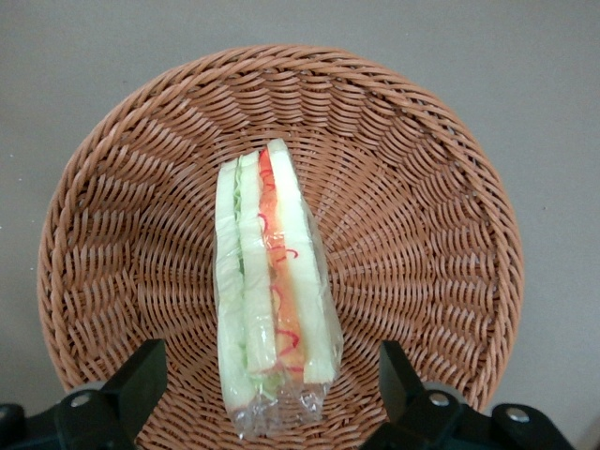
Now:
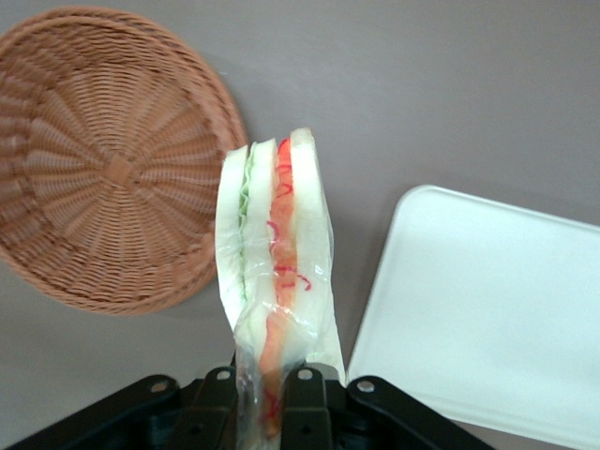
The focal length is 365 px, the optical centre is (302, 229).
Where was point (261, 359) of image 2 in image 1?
moved
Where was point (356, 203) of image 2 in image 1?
[564, 411]
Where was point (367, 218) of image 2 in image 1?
[570, 434]
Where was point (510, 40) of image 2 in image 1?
out of view
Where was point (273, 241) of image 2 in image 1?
moved
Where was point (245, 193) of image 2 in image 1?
moved
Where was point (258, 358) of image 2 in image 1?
moved
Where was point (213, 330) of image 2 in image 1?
out of view
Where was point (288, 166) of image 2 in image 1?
moved
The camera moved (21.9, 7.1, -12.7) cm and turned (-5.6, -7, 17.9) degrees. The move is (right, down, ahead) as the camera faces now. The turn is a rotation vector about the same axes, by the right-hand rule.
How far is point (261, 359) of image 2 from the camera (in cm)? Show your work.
In image 1: it moved, so can't triangulate
Estimated depth ≈ 12.4 cm
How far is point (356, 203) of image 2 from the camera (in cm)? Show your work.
In image 1: (564, 411)
Lens distortion: small
With the camera's turn undone = (564, 411) rotated by (5.6, 7, -17.9) degrees = (670, 285)
Shift in x = 670 - 356 = 314 px
Pixels from centre = 670 - 302 = 368 px
Depth = (focal length * move right - pixels from centre * move ahead) / shift = (365 * 21.9 - 368 * (-12.7)) / 314 = (7993.5 - (-4673.6)) / 314 = 12667.1 / 314 = 40.3 cm
